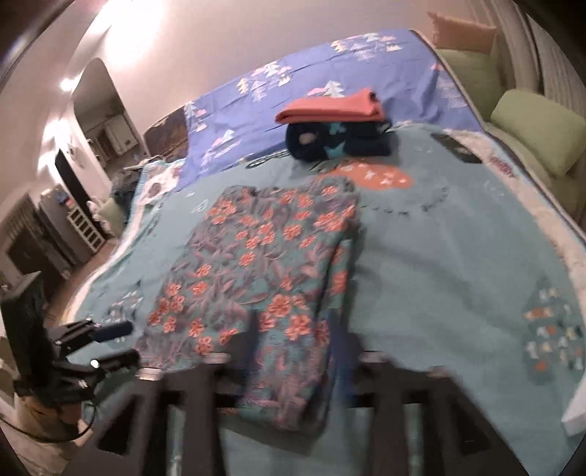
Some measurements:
Question: In this image, is point (296,355) over 30 cm away from the camera? Answer yes or no.
Answer: no

Question: Next, the distance between point (147,141) and point (193,262).
Answer: That's roughly 161.9 cm.

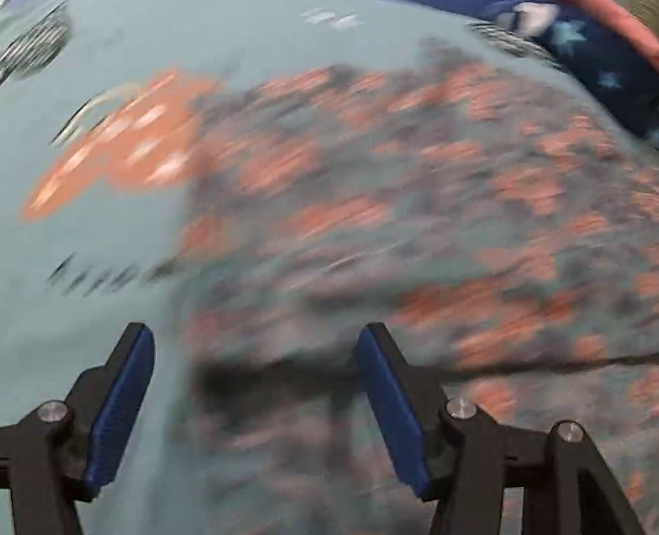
Question: In this image, is point (161,23) over 10 cm away from the camera? Answer yes or no.
Answer: yes

Question: Next, the distance between point (161,23) and point (245,104).
Answer: That's roughly 18.7 cm.

